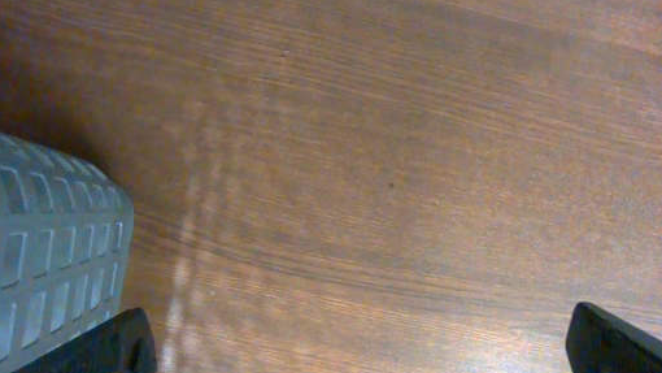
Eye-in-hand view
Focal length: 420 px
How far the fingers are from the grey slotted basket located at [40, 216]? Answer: 0.216 m
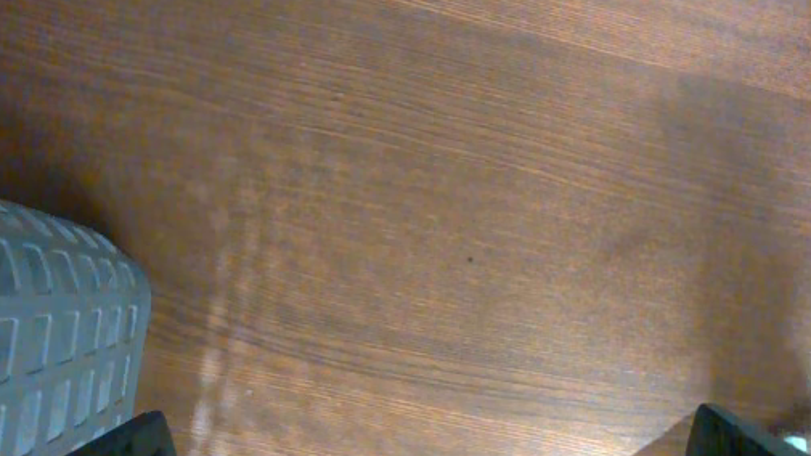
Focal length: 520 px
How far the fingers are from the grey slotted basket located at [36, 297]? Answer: 0.216 m
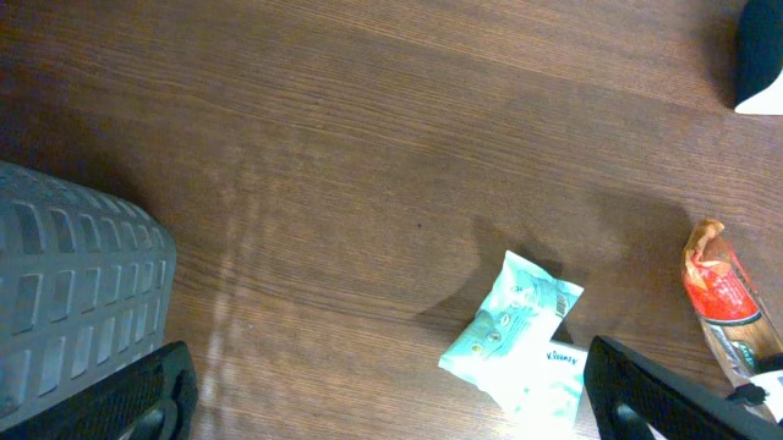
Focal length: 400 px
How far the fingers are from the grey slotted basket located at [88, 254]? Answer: 0.216 m
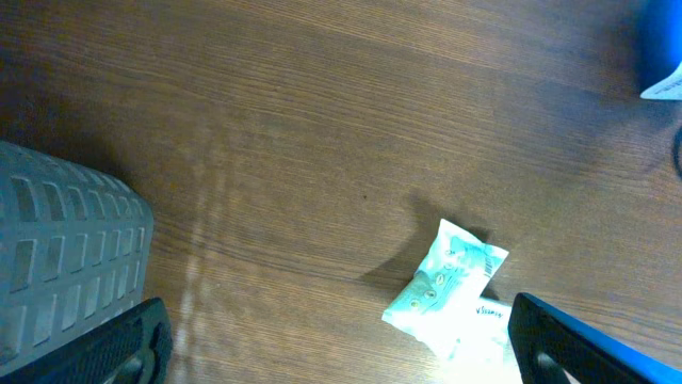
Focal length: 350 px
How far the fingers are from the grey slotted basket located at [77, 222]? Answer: 0.216 m
